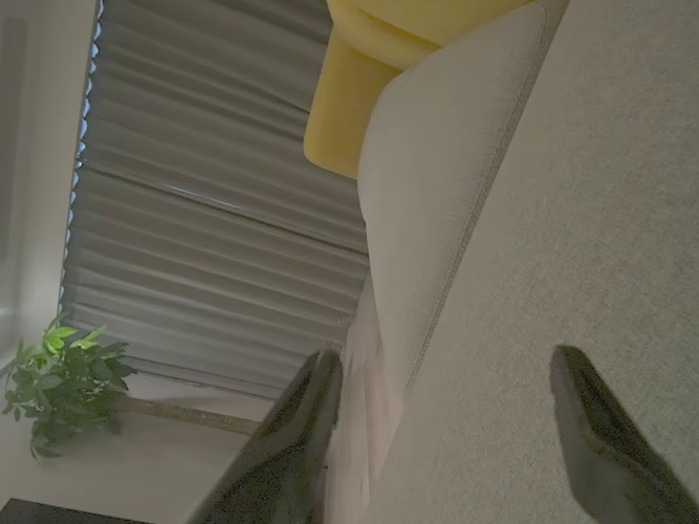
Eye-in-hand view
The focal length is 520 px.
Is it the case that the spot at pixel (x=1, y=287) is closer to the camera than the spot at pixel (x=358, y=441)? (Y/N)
N.

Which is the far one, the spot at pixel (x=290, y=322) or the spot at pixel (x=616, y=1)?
spot at pixel (x=290, y=322)

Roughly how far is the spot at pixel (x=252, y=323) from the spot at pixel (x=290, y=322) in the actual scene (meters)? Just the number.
0.3

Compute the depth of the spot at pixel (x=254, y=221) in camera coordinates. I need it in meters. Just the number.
4.0

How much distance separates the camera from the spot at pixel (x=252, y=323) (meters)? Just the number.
4.2

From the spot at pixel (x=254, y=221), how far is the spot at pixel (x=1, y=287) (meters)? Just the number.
1.8

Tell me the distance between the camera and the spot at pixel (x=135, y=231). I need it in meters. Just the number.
4.0

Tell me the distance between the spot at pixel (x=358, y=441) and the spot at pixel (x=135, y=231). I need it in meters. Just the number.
2.4

